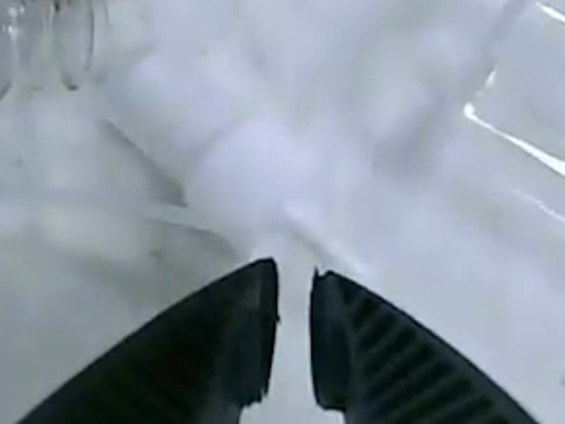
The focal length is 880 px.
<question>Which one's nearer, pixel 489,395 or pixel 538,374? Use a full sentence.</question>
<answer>Looking at pixel 489,395 and pixel 538,374, what sits nearer the lens is pixel 489,395.</answer>
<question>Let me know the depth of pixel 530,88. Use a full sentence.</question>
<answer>Measured from the camera, pixel 530,88 is 18.9 cm away.</answer>
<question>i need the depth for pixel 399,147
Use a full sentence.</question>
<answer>Relative to the camera, pixel 399,147 sits at a depth of 18.3 cm.</answer>
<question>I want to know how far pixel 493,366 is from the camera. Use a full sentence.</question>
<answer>From the look of it, pixel 493,366 is 17.3 cm from the camera.</answer>
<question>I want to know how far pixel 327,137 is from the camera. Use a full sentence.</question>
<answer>Pixel 327,137 has a depth from the camera of 18.2 cm.</answer>
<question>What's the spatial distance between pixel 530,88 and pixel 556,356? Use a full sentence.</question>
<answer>As the crow flies, pixel 530,88 to pixel 556,356 is 5.8 cm.</answer>
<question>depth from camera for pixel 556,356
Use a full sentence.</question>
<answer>In this image, the depth of pixel 556,356 is roughly 17.4 cm.</answer>
